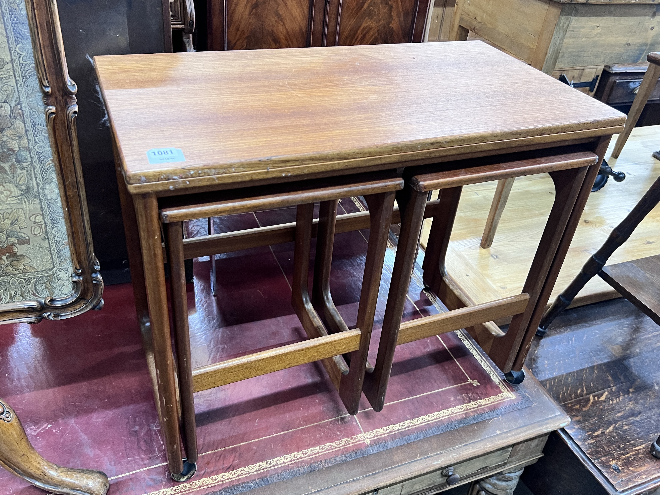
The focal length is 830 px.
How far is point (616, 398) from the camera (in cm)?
171.8
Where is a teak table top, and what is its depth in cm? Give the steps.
Position in the image: (332, 109)
Edges: (110, 117), (625, 117)
Size in the image = 625 - 110 = 515 px
True size ≈ 79.6 cm
Distance = focal length * true size / size in the image = 830 * 79.6 / 515 = 128.3 cm
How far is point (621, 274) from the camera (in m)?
1.714
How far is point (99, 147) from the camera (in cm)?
157.8
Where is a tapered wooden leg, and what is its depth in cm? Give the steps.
Position in the image: (159, 324)
Edges: (145, 194), (177, 475)
Size in the image = sqrt((177 - 145)^2 + (475 - 194)^2) = 283 px
True size ≈ 41.3 cm
Distance = focal length * true size / size in the image = 830 * 41.3 / 283 = 121.1 cm
